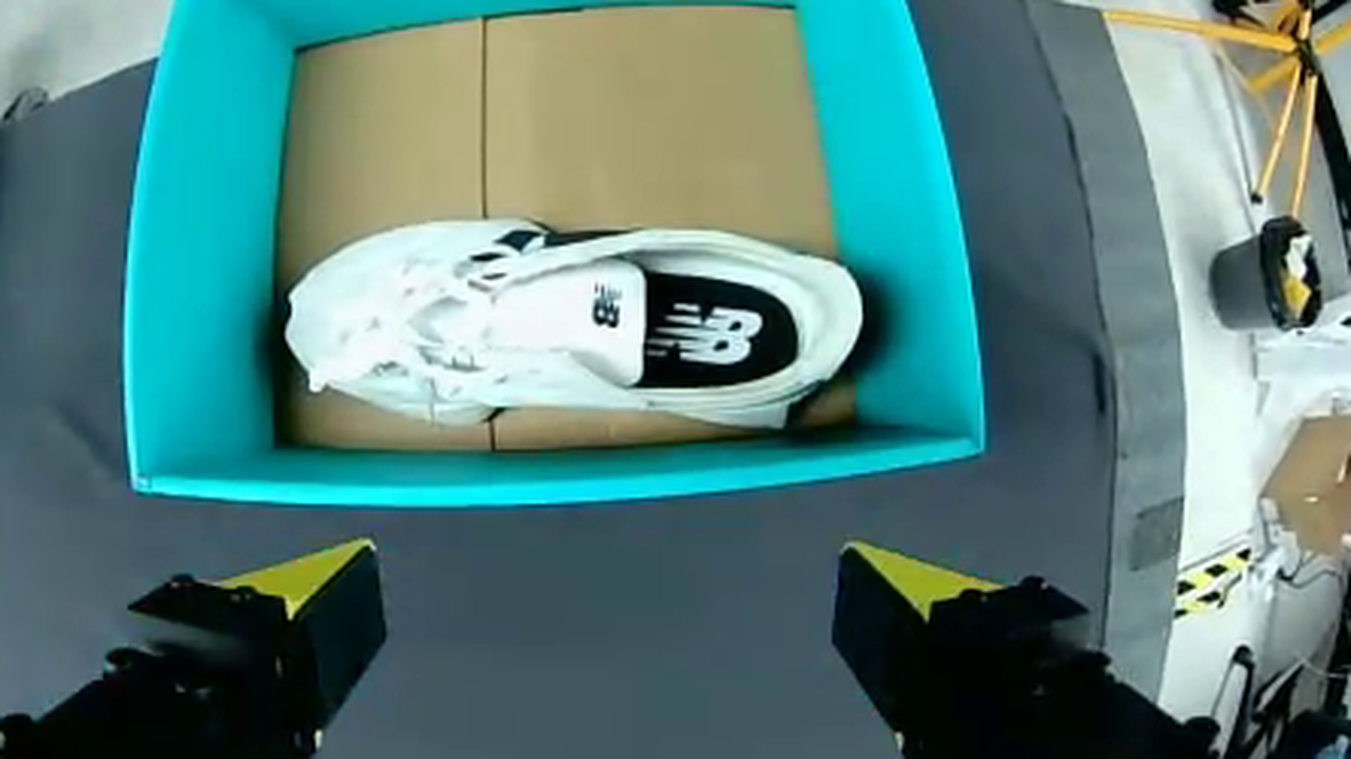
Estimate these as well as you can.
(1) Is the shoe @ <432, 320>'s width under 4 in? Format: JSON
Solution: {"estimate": true}
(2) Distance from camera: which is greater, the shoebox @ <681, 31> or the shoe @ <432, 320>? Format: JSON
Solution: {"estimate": "shoebox"}
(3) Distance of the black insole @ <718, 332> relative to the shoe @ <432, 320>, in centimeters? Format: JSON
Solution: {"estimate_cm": 13.7}
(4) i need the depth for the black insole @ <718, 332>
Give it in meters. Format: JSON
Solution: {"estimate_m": 0.312}
